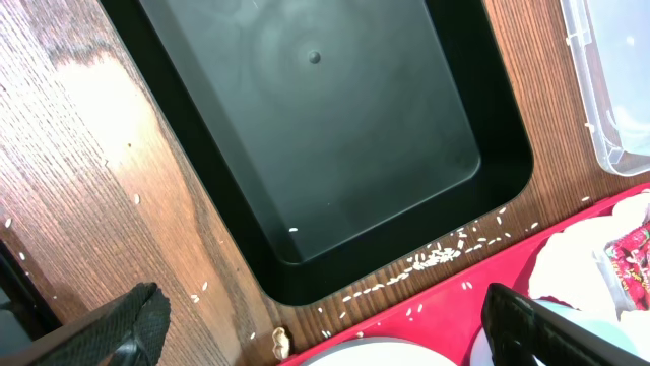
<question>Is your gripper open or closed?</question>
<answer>My gripper is open.</answer>
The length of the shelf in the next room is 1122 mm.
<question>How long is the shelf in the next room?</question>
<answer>1122 mm</answer>
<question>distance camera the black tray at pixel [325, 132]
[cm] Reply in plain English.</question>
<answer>Close to 22.4 centimeters.</answer>
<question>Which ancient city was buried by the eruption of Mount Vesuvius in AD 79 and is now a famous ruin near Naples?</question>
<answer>Pompeii</answer>
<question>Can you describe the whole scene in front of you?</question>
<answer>A large dark tray lies on a wooden surface, with white rice-like grains scattered around its lower edge. A clear plastic container is at the upper right, and a red mat with white items on it is at the lower right. Two dark gripper fingers reach in from the bottom of the view.</answer>
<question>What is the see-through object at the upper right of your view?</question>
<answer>It is a clear plastic container.</answer>
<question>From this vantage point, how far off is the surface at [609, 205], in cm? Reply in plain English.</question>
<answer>Estimated at 25.2 centimeters.</answer>
